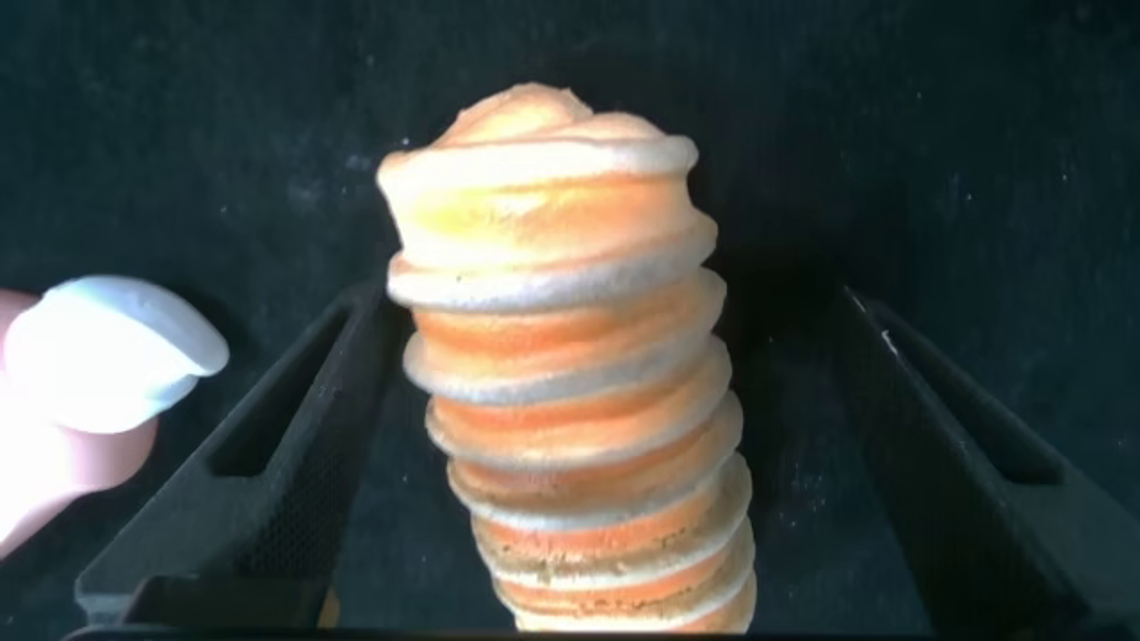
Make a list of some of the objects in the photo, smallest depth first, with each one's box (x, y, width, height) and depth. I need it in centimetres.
1. orange spiral seashell: [378, 84, 379, 548], 8.7 cm
2. pink and white plastic object: [0, 276, 230, 283], 9.9 cm

